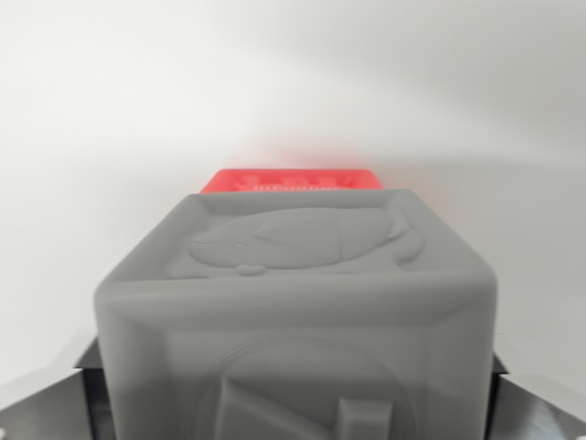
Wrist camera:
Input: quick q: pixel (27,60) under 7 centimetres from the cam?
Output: No
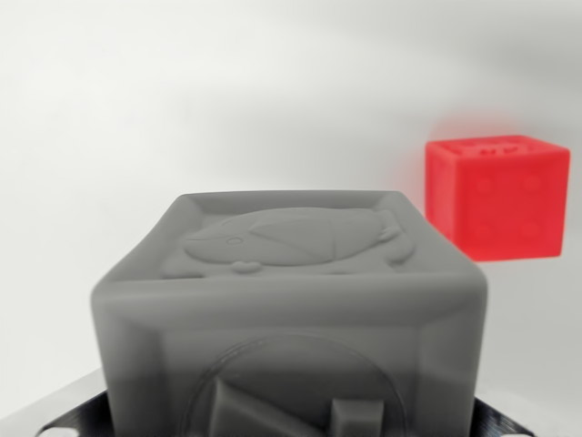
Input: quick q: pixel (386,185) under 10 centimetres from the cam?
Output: No
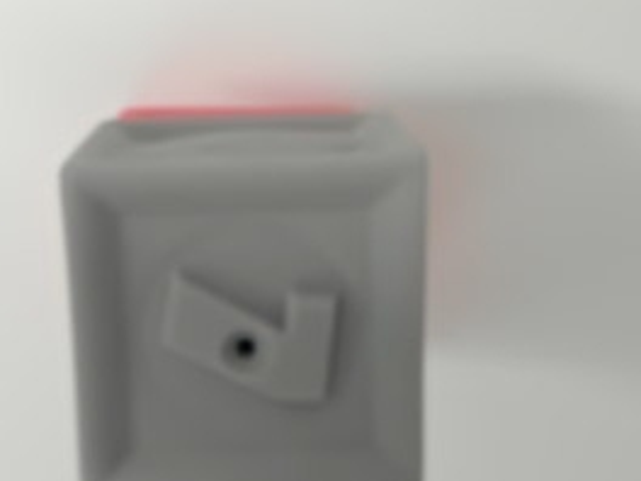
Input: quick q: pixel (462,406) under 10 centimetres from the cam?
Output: No
